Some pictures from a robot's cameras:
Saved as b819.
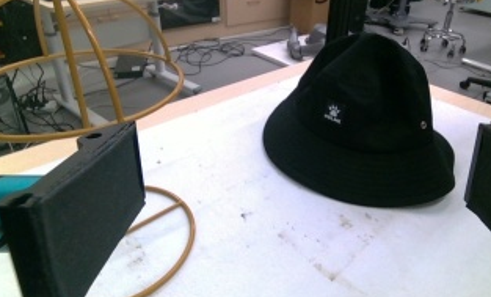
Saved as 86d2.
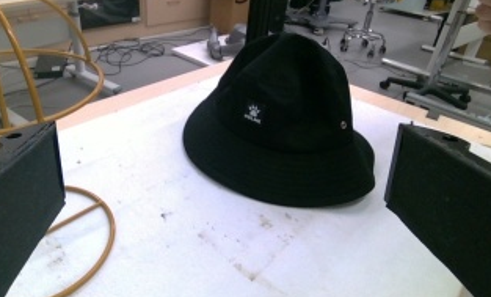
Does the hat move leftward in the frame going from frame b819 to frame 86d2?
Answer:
yes
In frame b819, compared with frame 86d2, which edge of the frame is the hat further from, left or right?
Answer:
left
